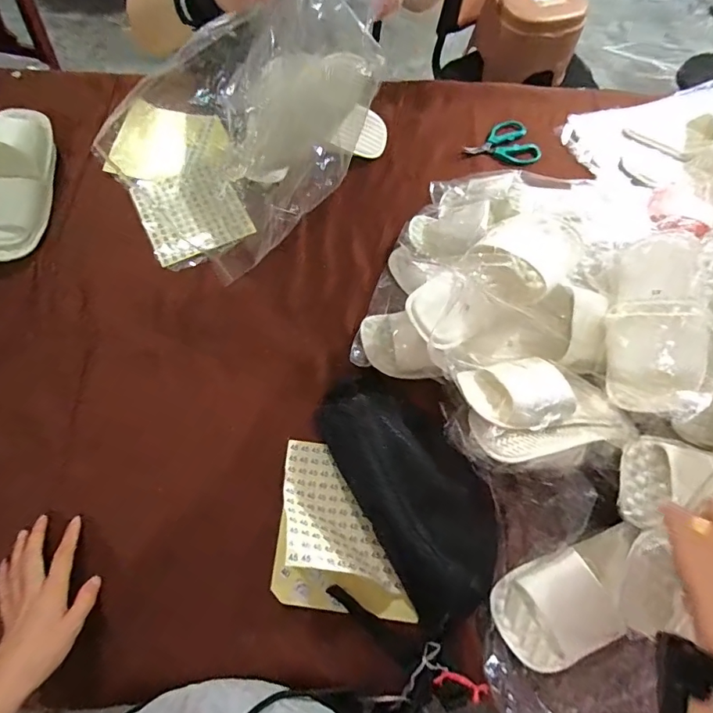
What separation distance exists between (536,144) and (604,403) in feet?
1.637

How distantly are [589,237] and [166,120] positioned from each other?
70.9cm

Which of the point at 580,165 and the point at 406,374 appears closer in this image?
the point at 406,374

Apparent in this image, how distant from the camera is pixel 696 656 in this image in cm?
38.5

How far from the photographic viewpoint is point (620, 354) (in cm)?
57.9

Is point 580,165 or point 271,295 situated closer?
point 271,295

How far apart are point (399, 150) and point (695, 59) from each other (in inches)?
88.26

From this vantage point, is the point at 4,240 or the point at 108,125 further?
the point at 4,240

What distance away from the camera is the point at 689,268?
1.909 ft

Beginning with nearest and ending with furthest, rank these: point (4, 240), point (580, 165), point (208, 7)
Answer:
point (208, 7), point (4, 240), point (580, 165)

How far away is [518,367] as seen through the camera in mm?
564

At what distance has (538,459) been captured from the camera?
1.720 feet

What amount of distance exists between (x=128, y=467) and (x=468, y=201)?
25.17 inches

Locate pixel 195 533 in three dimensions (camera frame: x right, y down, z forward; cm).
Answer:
(-21.8, 23.6, 60.0)

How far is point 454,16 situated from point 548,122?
71.1cm

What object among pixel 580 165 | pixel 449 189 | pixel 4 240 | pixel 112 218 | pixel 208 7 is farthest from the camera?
pixel 580 165

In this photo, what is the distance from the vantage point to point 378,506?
1.780ft

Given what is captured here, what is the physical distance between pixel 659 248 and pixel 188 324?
642mm

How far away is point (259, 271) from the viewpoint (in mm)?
677

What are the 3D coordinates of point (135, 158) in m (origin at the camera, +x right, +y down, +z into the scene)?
(-0.371, -0.333, 0.692)

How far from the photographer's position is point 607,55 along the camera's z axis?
2221 mm

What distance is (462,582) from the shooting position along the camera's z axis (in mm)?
534

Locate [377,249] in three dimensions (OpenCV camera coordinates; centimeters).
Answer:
(3.3, -17.5, 71.8)
